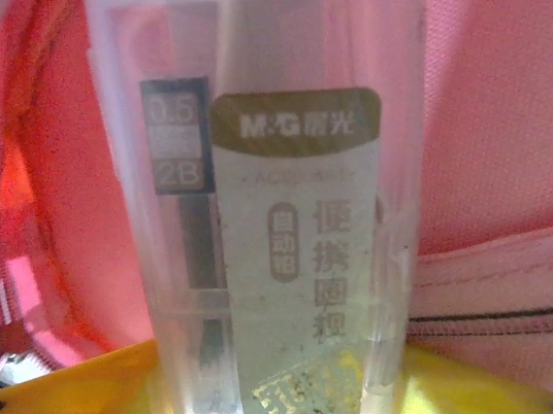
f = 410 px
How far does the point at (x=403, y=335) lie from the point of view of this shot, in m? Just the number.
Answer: 0.079
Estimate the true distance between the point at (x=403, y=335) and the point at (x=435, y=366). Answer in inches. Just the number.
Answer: 0.3
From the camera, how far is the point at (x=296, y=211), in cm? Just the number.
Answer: 6.8
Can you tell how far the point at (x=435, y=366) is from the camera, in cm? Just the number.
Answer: 7.7
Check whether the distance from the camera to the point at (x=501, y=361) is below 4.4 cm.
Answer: No
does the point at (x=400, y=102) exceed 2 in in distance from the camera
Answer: Yes
